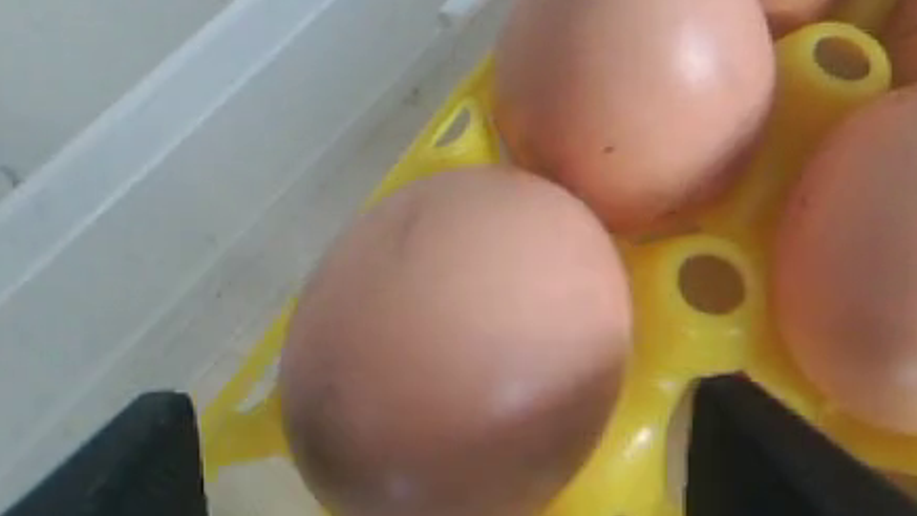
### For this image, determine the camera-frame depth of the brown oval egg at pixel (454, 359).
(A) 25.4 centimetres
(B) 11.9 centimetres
(B) 11.9 centimetres

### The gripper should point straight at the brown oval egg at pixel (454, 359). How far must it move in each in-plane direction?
Right 0.1 centimetres, up 1.2 centimetres.

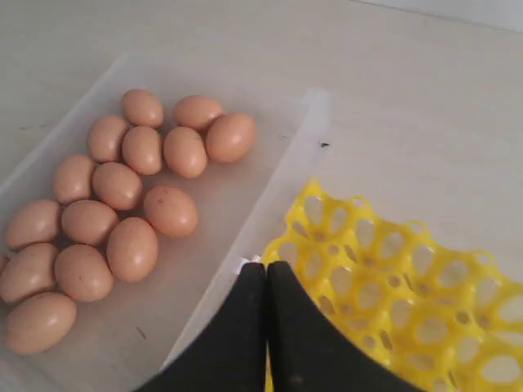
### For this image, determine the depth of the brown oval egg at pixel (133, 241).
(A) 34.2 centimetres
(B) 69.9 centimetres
(A) 34.2 centimetres

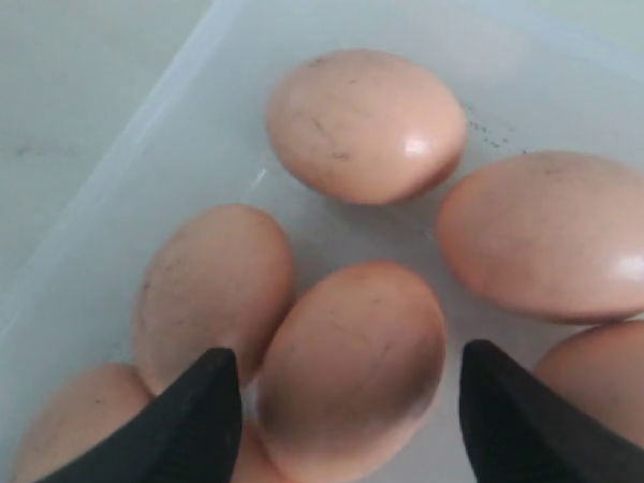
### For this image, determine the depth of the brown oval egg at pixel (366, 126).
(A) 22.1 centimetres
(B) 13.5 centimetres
(B) 13.5 centimetres

